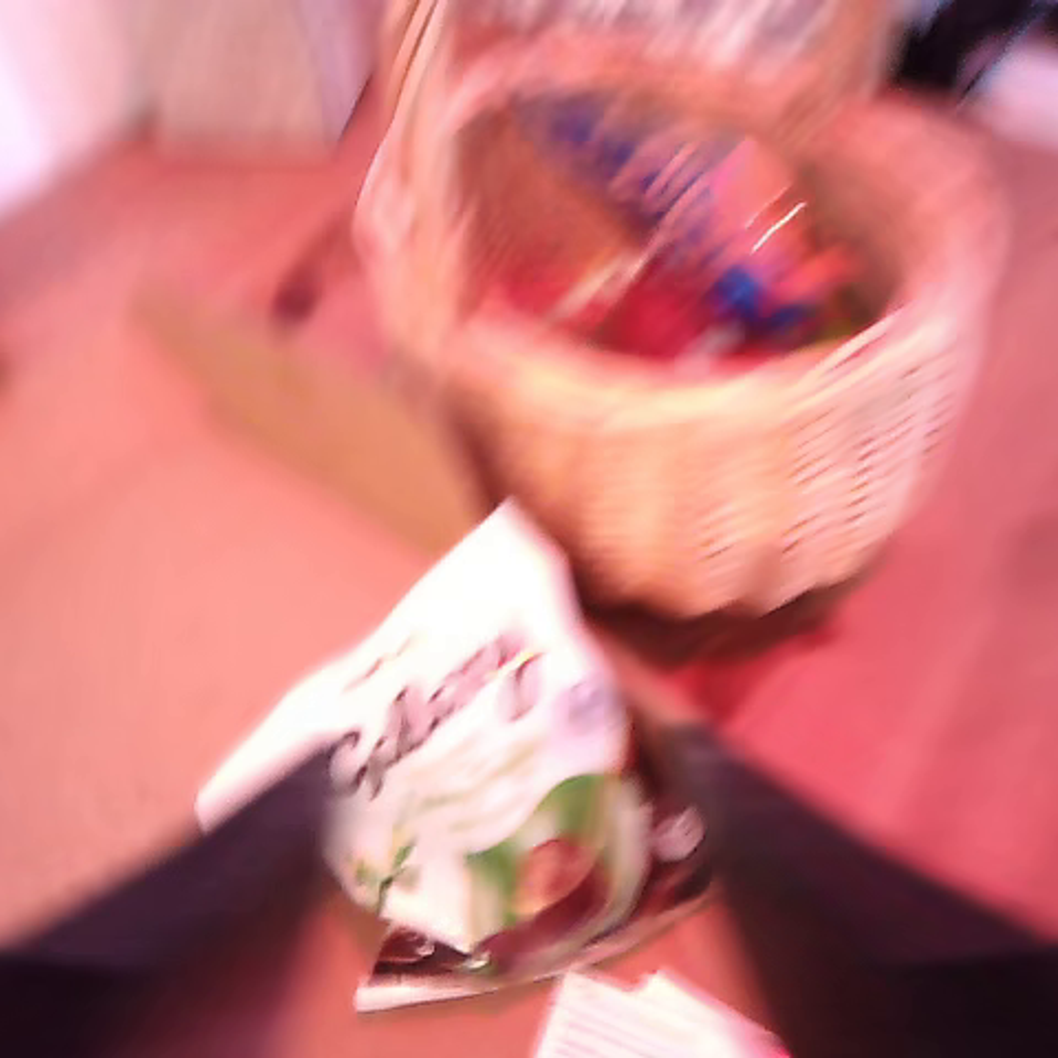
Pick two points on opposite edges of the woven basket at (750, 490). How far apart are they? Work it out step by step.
Actual size ≈ 21.3 cm
Edges: (681, 49), (681, 613)
Size in pixels = 613 − 49 = 564 px
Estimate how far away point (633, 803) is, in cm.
27.4
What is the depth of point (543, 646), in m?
0.269
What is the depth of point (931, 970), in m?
0.069
